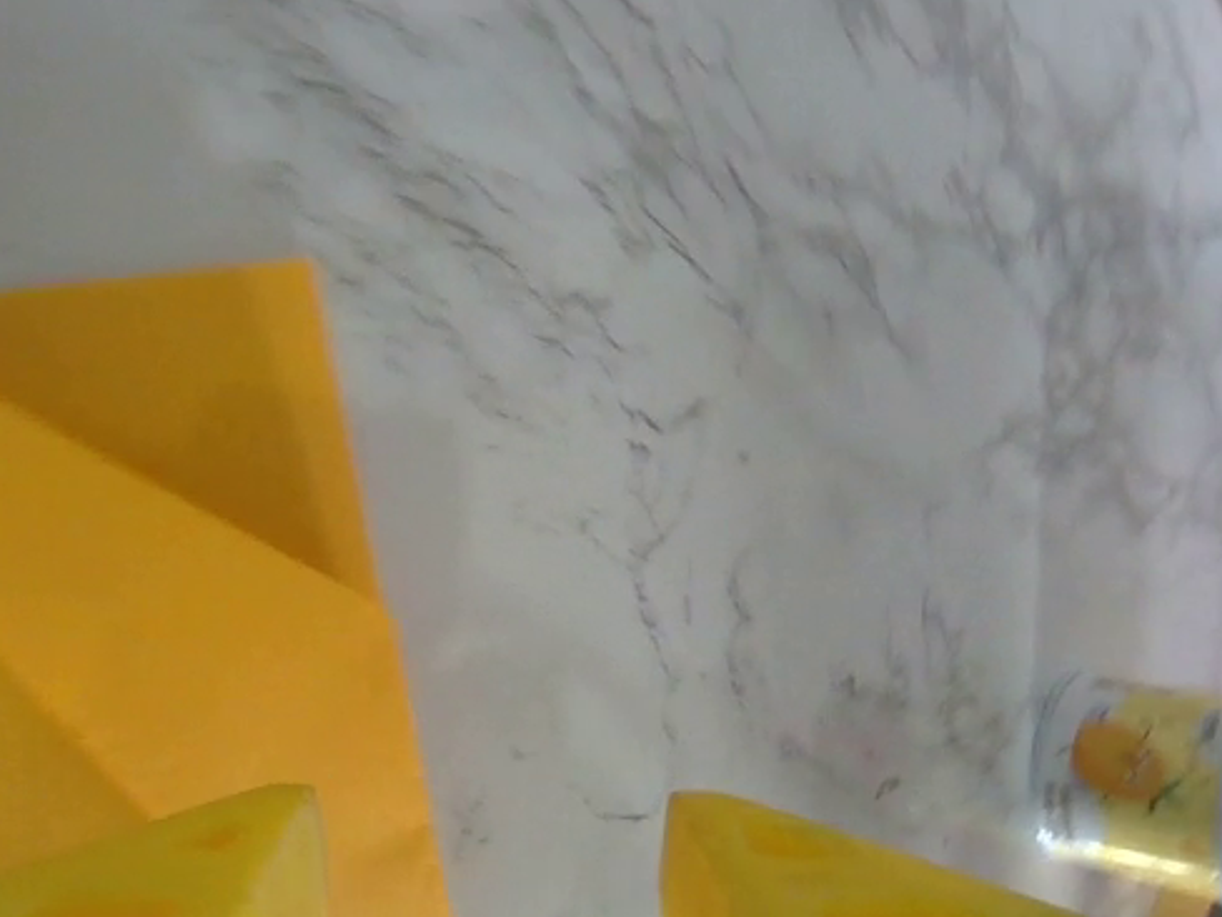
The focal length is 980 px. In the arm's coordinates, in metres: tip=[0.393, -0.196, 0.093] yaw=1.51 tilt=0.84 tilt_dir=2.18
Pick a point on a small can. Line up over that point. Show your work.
Small can: pixel (1158, 782)
Going straight down, the gripper lands at: (162, 699)
Error right in the picture ≈ 0.339 m
Error up in the picture ≈ -0.063 m
Picture right, in the arm's axes = (cos(yaw), sin(yaw)) = (cos(1.51), sin(1.51)) = (0.061, 0.998)
Picture up, in the arm's axes = (-sin(yaw), cos(yaw)) = (-0.998, 0.061)
Move = error right × picture right + error up × picture up = 0.339 × (0.061, 0.998) + (-0.063) × (-0.998, 0.061) = (0.084, 0.334) m
Target = tip + move = (0.393, -0.196) + (0.084, 0.334) = (0.477, 0.138) m
Length of the move = √(0.084² + 0.334²) = 0.344 m
Already lined up (within 0.02 m)? 0.344 ≥ 0.02, so no
